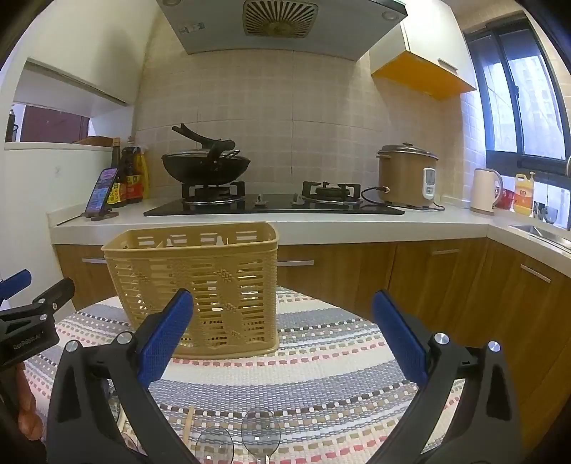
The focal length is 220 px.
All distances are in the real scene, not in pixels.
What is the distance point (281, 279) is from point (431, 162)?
720 mm

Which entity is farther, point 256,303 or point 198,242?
point 198,242

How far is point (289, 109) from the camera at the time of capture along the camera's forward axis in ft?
2.996

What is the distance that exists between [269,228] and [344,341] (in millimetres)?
181

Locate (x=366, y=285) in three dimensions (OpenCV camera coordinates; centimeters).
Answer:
(21.2, 13.7, 53.2)

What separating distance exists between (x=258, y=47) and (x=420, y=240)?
1.093m

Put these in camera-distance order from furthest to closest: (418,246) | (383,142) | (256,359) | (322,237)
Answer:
(383,142)
(418,246)
(322,237)
(256,359)

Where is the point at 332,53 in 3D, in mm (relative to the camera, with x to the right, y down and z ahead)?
(245, -911, 826)

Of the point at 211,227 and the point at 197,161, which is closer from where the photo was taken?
the point at 211,227

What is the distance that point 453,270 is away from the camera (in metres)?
0.572

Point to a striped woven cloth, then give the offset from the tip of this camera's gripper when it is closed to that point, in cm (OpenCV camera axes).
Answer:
[321,357], offset (4.5, 11.8, 10.9)

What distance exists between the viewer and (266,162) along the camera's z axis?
96.9cm

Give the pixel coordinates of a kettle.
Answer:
[485, 191]

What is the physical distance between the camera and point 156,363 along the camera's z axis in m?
0.061

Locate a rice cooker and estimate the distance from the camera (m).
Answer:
(407, 175), 0.726 m

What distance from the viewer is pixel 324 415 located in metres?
0.158

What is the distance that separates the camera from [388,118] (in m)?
0.968

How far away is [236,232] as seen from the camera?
258 mm

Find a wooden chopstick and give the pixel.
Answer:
(188, 425)

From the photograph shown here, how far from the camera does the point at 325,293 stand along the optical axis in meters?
0.516

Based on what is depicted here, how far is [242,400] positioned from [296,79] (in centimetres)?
115.1
